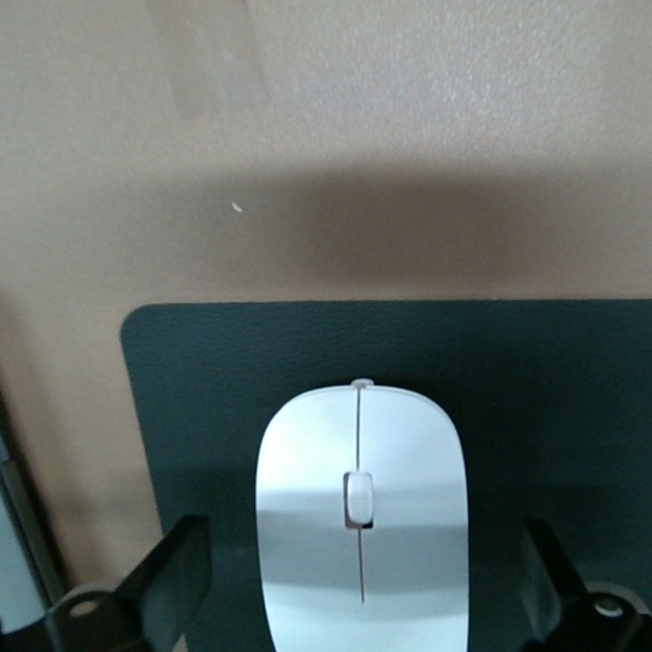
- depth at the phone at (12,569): 6 inches
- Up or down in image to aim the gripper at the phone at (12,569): down
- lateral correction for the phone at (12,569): left
